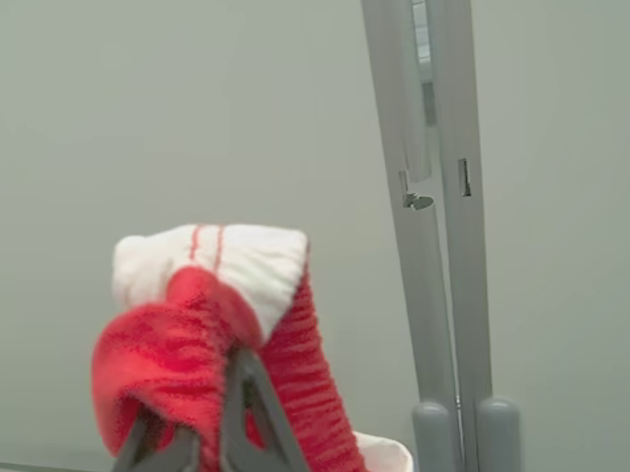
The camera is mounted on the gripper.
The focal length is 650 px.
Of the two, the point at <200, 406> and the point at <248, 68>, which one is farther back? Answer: The point at <248, 68>
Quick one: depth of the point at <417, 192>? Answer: 62.5 centimeters
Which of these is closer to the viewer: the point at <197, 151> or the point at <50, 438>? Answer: The point at <197, 151>
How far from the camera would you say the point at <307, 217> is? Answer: 65.8 centimeters
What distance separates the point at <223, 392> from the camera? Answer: 8.8 centimeters
